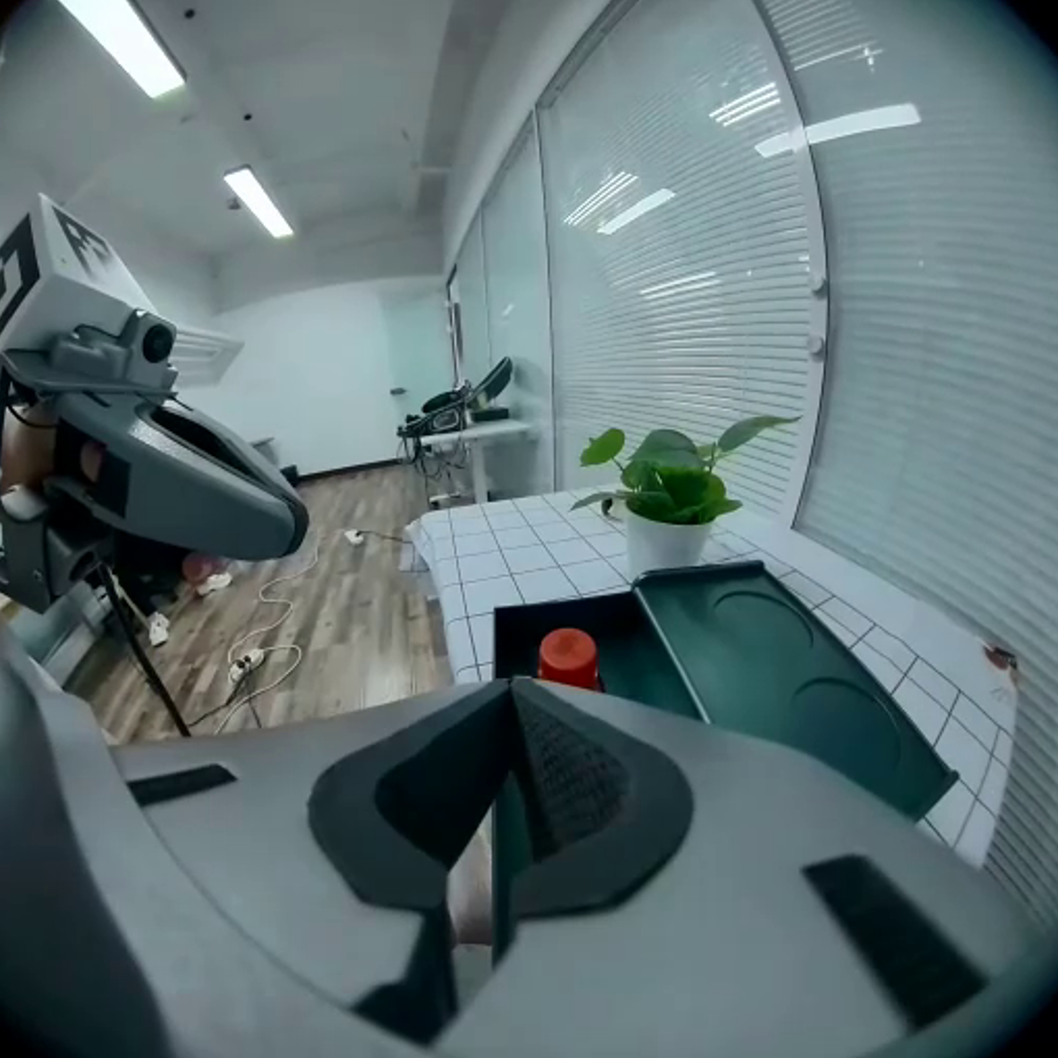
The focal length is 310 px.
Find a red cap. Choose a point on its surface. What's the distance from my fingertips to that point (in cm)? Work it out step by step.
Where the fingertips would meet: pixel (491, 674), depth: about 10.7 cm
Red cap: pixel (565, 652), depth: about 15.2 cm
Ahead = object depth - fingertip depth = 15.2 - 10.7 = 4.5 cm
Right of the fingertips: about 3.5 cm
Down from the fingertips: about 1.1 cm
Straight-line distance = sqrt(ahead^2 + right^2 + down^2) = sqrt(4.5^2 + 3.5^2 + 1.1^2) = 5.8 cm
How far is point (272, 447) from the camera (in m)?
3.83
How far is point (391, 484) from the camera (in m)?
3.78
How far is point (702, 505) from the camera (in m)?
0.29
